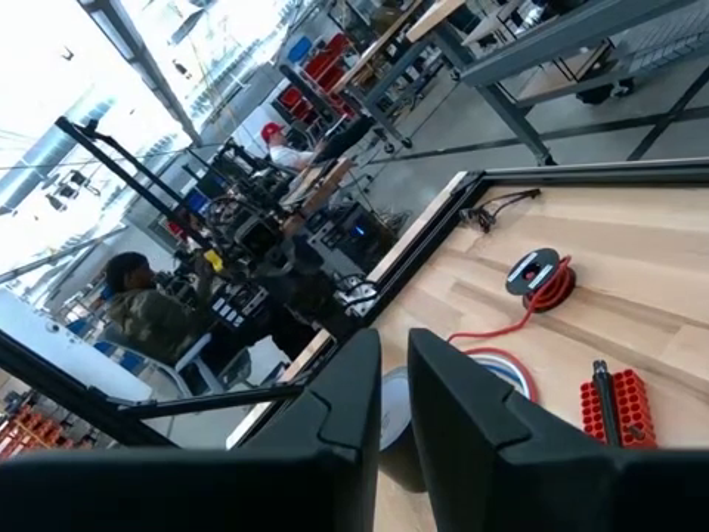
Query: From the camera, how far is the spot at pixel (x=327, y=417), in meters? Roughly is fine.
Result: Roughly 0.06 m from the viewpoint.
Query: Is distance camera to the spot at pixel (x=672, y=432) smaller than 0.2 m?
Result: No
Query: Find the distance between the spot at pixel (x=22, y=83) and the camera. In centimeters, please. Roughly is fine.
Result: The camera is 360 cm from the spot at pixel (x=22, y=83).
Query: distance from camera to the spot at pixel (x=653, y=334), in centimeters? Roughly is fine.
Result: 40 cm from the camera.
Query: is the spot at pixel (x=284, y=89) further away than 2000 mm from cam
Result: Yes
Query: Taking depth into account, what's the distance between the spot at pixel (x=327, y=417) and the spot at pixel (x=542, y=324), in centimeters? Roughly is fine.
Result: Just about 50 cm.
